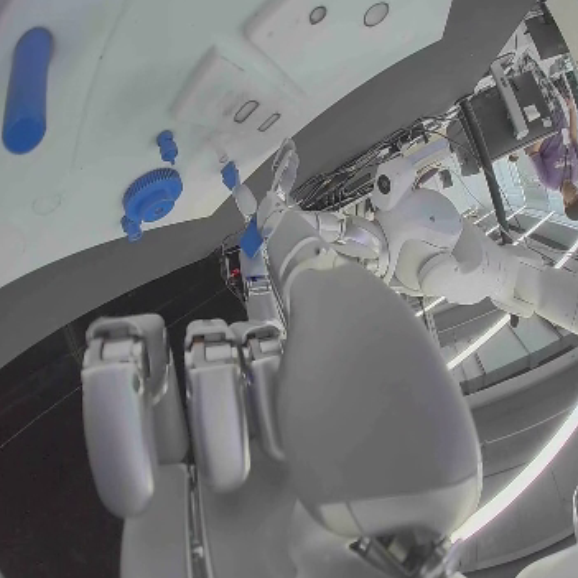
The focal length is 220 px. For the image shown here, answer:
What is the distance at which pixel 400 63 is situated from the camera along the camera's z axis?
0.626 feet

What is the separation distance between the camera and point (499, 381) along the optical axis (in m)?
2.276

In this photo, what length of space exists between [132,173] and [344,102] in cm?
25.1

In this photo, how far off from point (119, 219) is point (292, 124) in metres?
0.211

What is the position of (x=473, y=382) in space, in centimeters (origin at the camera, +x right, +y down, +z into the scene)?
(287.9, 118.9, 259.3)

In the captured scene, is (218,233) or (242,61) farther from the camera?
(218,233)

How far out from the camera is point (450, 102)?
0.368m

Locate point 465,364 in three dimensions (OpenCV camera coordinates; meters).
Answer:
(2.880, 1.001, 2.827)

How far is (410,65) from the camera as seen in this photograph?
19.9 centimetres

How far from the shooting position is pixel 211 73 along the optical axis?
11.2 centimetres

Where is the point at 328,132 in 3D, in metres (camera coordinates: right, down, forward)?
(0.059, -0.198, 0.314)

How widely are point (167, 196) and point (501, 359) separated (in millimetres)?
4155

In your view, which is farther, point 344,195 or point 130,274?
point 344,195

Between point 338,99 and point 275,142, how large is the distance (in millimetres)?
89

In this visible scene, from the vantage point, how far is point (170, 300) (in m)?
0.816

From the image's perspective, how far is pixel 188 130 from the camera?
159 millimetres

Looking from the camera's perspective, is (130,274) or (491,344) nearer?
(130,274)

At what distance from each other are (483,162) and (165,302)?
106.7 centimetres

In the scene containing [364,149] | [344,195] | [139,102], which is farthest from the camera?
[344,195]

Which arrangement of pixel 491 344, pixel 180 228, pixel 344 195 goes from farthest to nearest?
pixel 491 344 > pixel 344 195 > pixel 180 228

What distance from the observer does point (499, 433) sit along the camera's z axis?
176.2 centimetres

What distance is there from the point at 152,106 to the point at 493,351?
4.222 m

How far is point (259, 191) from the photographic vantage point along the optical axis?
41.5 cm
